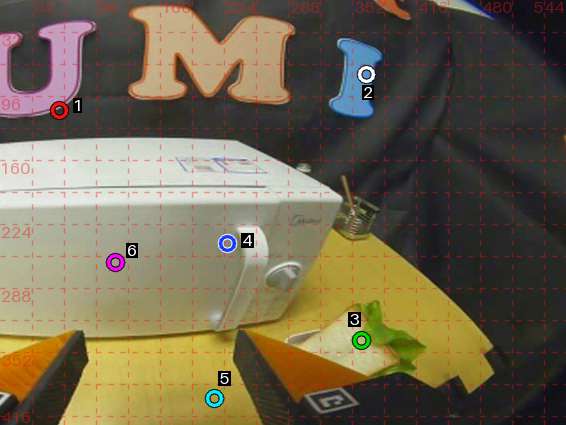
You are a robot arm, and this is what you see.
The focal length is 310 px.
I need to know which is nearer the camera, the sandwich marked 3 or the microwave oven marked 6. microwave oven
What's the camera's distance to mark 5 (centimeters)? 26.1
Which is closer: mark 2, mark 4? mark 4
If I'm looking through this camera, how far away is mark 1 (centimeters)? 45.8
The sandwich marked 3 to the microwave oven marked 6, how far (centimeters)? 25.7
